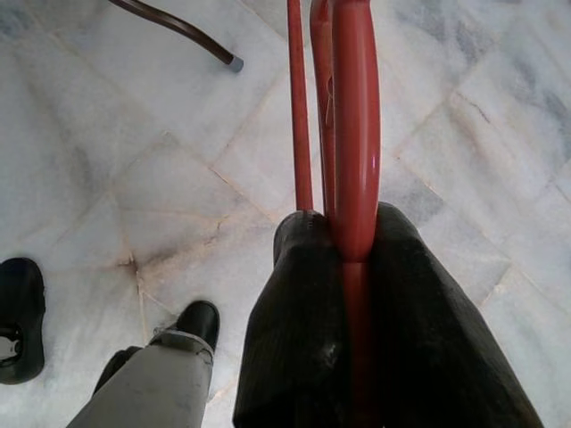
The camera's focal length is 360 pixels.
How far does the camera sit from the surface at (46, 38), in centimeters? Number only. 64.4
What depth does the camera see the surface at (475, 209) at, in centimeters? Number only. 73.2
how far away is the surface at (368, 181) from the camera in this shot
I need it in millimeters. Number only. 68
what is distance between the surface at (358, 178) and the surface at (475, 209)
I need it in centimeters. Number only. 76.2
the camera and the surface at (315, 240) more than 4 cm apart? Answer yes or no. yes
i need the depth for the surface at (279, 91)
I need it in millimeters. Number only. 690
